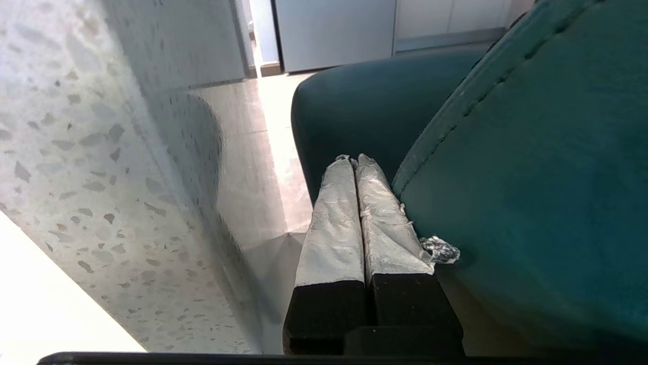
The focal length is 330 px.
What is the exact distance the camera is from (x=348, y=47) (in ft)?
6.14

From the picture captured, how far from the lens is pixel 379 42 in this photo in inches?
74.74

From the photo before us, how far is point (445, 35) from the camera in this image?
2.08 metres

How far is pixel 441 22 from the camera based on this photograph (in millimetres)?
2010

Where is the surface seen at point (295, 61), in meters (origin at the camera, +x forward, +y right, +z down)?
(1.850, -0.158, -0.706)

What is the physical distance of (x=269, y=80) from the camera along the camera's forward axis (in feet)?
6.02

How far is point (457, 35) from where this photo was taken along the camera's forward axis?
2.09 m

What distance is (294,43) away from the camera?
178.8cm

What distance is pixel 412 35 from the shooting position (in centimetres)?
201.9

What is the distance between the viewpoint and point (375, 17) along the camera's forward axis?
1816 mm

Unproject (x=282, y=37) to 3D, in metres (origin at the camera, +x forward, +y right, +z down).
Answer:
(1.754, -0.220, -0.795)

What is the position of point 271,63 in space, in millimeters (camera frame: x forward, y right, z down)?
(1823, -293, -685)
